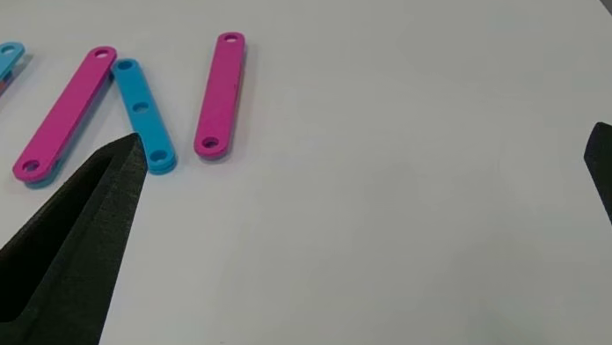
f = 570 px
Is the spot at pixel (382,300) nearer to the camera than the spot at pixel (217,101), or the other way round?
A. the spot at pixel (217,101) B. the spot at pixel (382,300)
B. the spot at pixel (382,300)
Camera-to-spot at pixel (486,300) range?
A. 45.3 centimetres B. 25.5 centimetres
B. 25.5 centimetres
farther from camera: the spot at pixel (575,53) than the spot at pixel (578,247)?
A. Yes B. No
A. Yes
